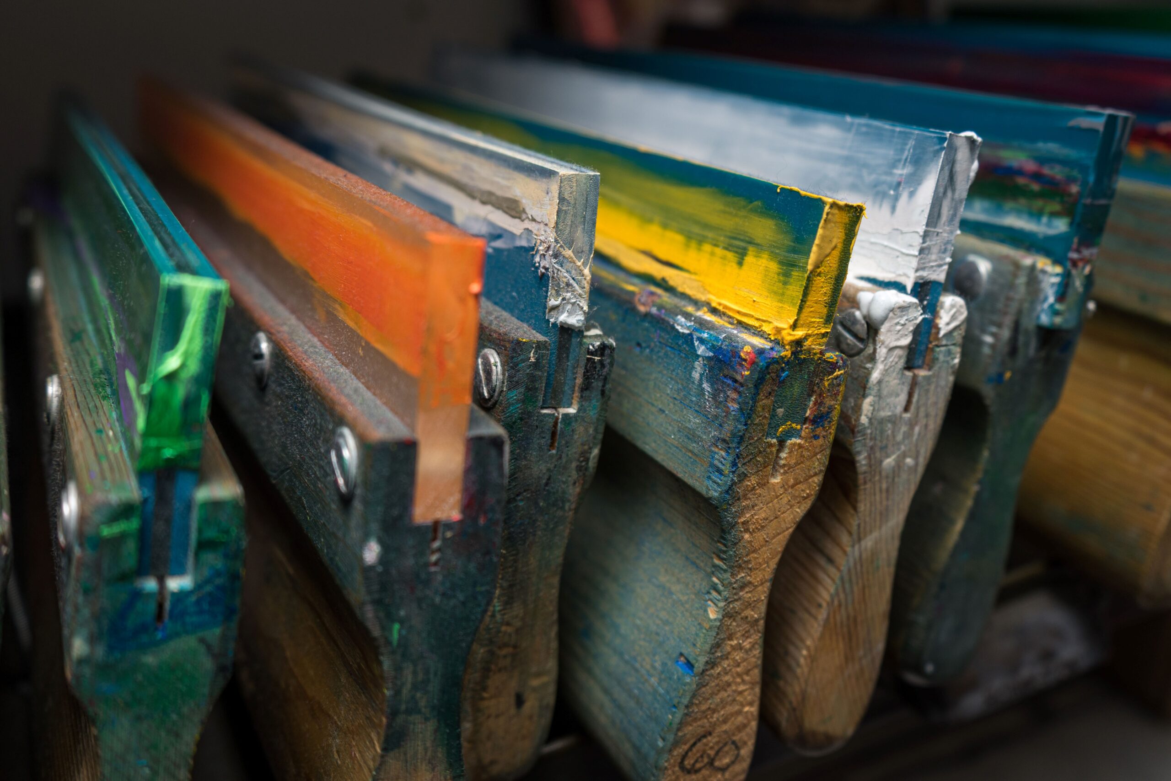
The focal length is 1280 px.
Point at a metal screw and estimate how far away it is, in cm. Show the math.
Pixel: (344, 460)
Opposite edges: (342, 426), (347, 498)
Size in pixels = √((347 - 342)² + (498 - 426)²) = 72 px
Real size ≈ 1.1 cm
Depth = focal length · real size / size in pixels = 1280 · 1.1 / 72 = 19.6 cm
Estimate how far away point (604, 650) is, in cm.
26.5
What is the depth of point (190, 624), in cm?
19.4
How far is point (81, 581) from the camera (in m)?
0.185
